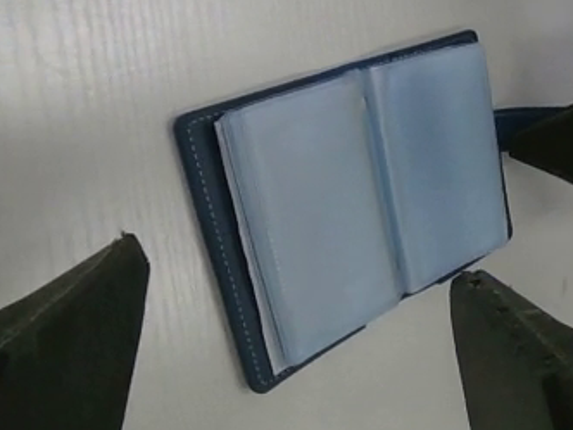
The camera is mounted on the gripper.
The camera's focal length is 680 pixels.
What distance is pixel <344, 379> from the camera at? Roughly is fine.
11 inches
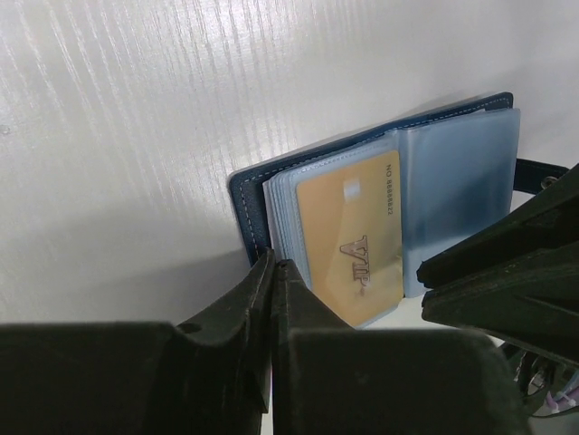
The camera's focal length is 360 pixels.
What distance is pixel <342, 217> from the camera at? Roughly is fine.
6 inches
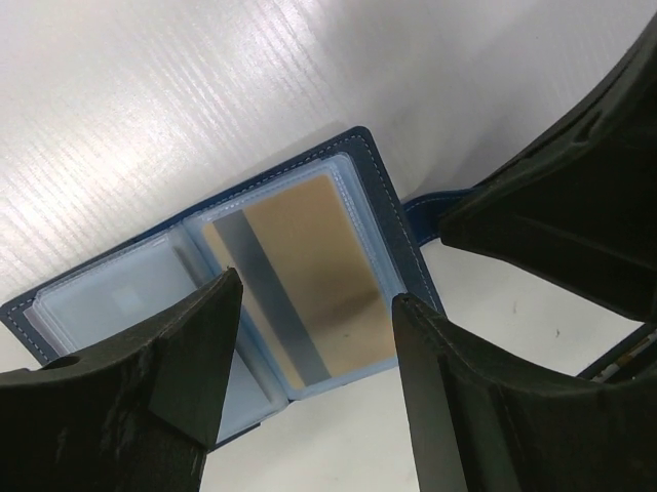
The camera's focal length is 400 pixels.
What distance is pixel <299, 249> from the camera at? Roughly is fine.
6 inches
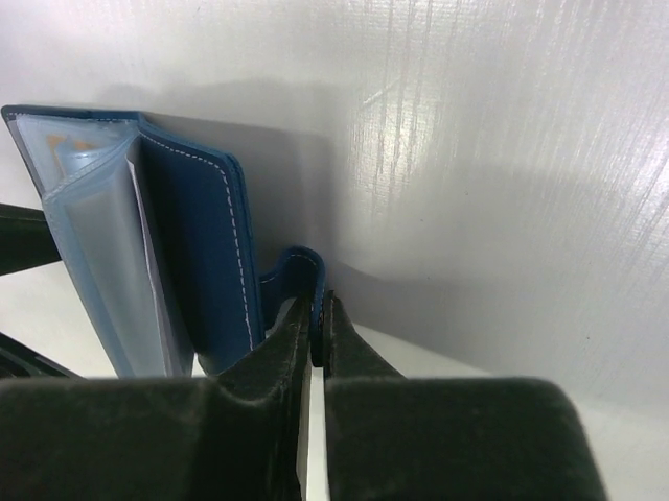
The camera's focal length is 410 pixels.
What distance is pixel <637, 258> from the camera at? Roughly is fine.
4 inches
